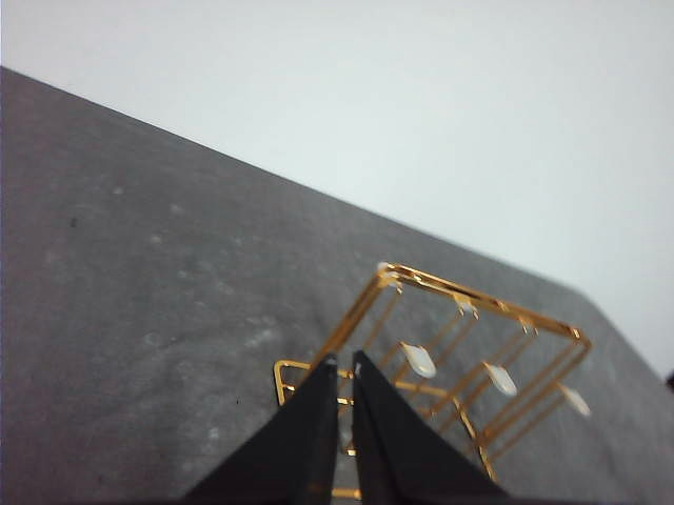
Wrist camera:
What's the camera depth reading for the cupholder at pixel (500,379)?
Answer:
The cupholder at pixel (500,379) sits about 35.7 centimetres away.
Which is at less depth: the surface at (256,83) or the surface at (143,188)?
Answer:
The surface at (143,188) is the nearer one.
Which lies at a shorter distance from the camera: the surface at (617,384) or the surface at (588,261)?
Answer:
The nearer one is the surface at (617,384).
